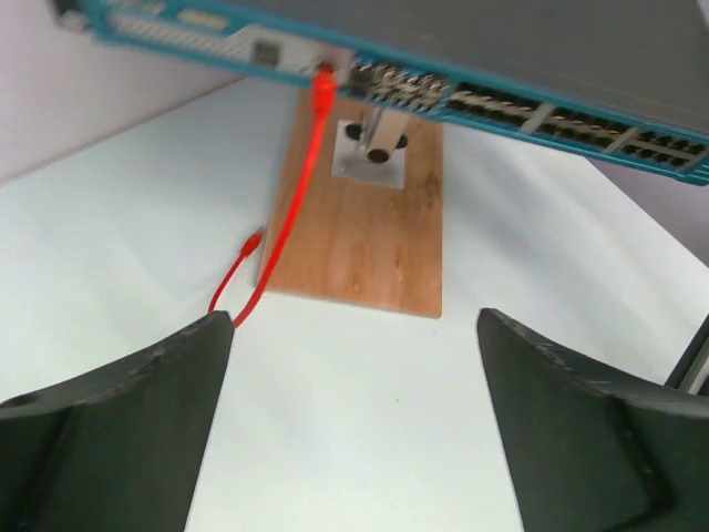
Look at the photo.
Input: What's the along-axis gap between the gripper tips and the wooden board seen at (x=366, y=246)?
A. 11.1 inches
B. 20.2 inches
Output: A
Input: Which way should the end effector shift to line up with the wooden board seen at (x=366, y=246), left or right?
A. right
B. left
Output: A
